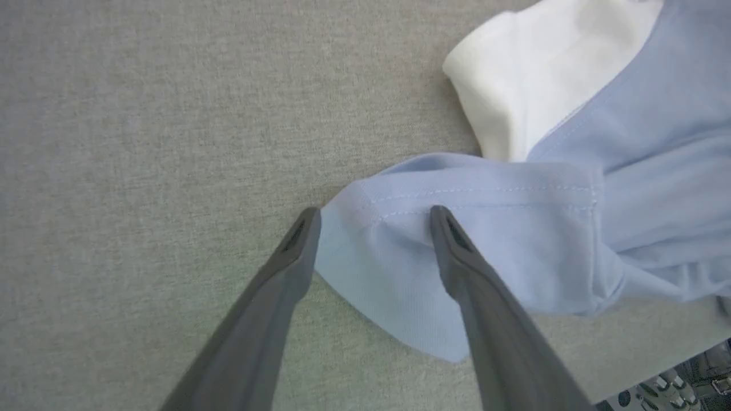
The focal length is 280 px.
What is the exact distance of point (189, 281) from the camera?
0.122 metres

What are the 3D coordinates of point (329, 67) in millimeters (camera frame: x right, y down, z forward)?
(-18, -65, 143)

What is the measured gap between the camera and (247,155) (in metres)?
0.130

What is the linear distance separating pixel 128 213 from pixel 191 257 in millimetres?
33

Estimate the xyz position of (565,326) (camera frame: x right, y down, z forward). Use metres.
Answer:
(0.116, 0.075, 0.160)

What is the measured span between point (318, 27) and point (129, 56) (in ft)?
0.294

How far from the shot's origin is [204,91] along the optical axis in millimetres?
130

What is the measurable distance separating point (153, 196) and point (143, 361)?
0.071 m

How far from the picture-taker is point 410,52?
0.503ft

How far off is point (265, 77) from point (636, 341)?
26.8 cm

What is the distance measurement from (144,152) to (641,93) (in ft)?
0.896

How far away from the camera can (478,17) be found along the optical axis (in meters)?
0.166

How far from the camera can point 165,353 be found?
0.119 metres

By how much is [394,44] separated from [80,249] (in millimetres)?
177

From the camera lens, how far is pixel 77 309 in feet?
0.375

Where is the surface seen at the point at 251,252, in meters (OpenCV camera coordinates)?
(-0.050, 0.025, 0.127)

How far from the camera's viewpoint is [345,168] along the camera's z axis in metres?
0.137

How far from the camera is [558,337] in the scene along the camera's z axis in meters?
0.158
